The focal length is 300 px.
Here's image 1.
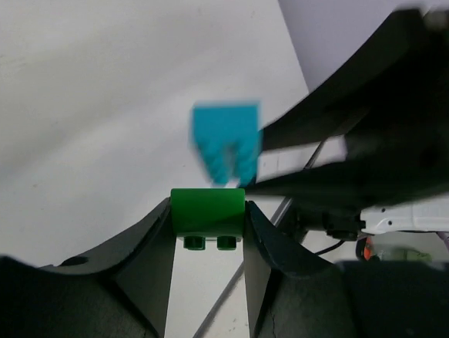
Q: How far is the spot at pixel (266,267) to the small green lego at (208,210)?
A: roughly 5.9 centimeters
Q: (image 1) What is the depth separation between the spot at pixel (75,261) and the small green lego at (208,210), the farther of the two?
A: roughly 5.5 centimeters
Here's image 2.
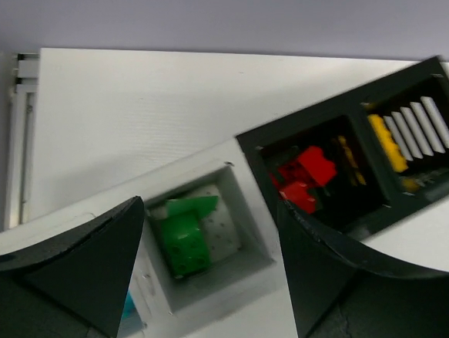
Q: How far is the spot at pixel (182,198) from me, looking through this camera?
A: roughly 27.5 centimeters
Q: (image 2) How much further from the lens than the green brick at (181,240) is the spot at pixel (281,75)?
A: roughly 11.6 centimeters
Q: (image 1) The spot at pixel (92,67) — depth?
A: roughly 32.6 centimeters
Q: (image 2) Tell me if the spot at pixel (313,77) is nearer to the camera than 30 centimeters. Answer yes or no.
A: no
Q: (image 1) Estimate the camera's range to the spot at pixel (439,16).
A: roughly 12.2 centimeters
